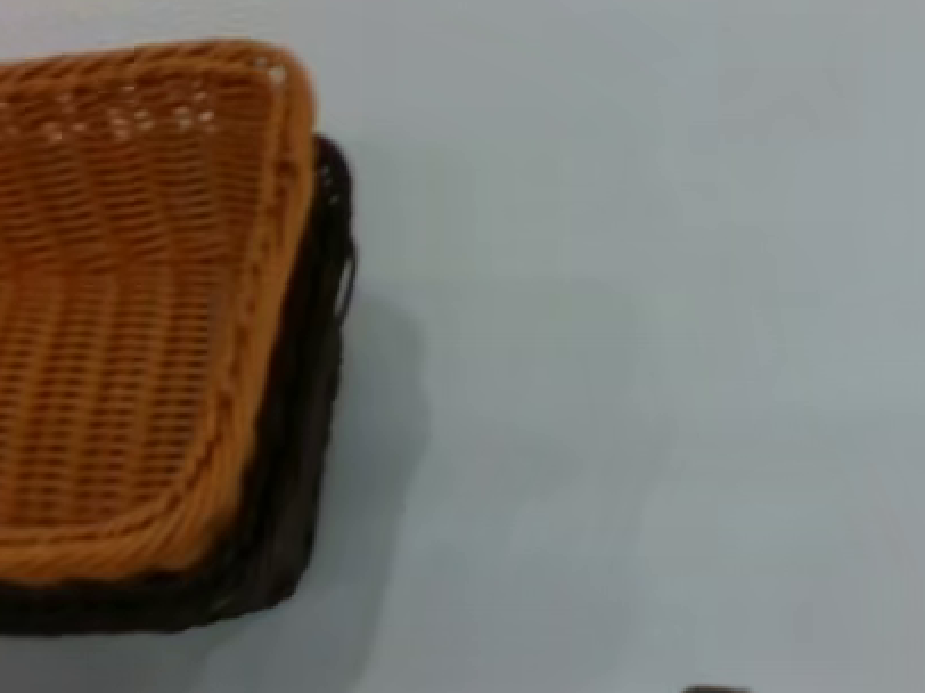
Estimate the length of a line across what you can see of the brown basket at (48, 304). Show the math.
Actual size: about 21.5 cm
Edges: (99, 53), (99, 632)
Apparent size = 632 - 53 = 579 px
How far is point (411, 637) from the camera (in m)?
0.51
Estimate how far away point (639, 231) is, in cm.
59.6
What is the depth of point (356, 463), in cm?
55.2
